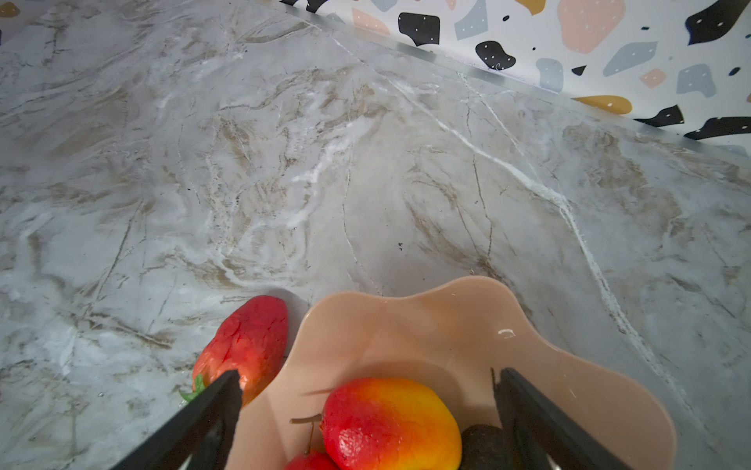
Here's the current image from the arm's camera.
Prompt: Is the mango at (389, 426) left or right of the gripper, and by how much in m?
Response: Right by 0.010 m

Prompt: How far to go forward till I'm level with the mango at (389, 426) in m?
Response: 0.022 m

